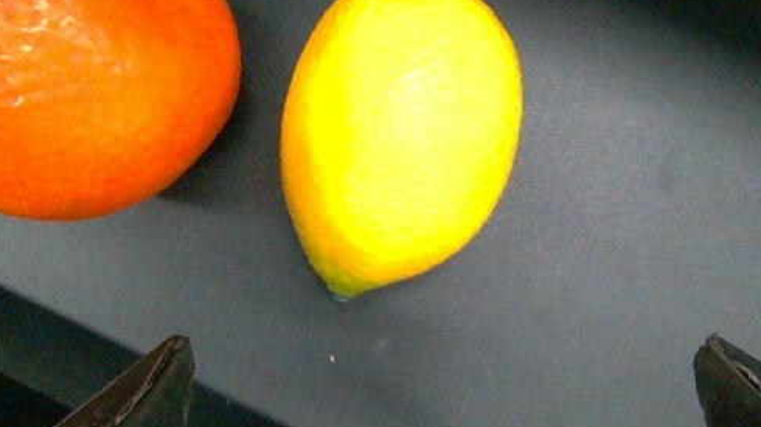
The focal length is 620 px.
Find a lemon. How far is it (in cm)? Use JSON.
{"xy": [399, 121], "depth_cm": 14.0}
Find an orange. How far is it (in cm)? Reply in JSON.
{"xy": [66, 50], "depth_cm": 12.2}
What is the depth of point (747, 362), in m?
0.088
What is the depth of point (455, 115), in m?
0.143
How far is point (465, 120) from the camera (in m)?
0.144
